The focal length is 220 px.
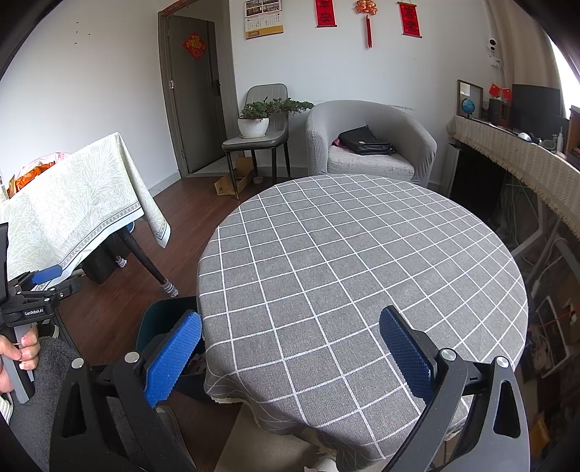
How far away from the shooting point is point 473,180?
3.715 ft

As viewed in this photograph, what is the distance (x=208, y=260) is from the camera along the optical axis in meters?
0.28

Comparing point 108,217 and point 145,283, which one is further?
point 145,283

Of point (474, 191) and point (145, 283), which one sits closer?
point (145, 283)

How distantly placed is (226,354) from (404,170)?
1.19 meters

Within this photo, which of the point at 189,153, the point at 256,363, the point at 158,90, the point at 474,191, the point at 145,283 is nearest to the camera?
the point at 256,363

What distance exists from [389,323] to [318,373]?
9.4 centimetres

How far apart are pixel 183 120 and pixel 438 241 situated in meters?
2.64

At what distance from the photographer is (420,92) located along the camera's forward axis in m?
1.13

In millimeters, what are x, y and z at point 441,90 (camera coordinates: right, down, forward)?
(1122, -1141, 1050)

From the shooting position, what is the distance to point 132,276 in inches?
40.41

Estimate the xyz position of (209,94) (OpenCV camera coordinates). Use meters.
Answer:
(-1.005, -1.884, 2.201)

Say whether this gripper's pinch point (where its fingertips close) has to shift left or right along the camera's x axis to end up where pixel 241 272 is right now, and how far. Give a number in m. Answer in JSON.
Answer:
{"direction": "left", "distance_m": 0.057}

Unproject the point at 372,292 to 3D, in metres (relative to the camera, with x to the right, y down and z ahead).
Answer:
(0.087, 0.050, 0.220)

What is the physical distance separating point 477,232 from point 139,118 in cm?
246.2

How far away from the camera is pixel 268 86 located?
142.3cm

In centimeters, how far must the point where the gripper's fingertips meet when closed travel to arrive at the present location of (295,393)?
7.9

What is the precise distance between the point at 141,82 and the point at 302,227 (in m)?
2.35

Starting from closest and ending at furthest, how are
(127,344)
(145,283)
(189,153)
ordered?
(127,344), (145,283), (189,153)

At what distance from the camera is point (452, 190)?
49.23 inches

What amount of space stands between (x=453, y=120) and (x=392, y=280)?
1730mm

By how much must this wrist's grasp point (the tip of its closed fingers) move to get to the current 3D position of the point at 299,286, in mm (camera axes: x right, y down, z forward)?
(9, 8, 106)

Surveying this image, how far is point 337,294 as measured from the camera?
0.22 m

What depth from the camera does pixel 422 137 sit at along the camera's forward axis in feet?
3.04

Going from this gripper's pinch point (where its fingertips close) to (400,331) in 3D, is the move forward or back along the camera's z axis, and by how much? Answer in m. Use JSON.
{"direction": "back", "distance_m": 0.046}

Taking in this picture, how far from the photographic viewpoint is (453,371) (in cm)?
5.1
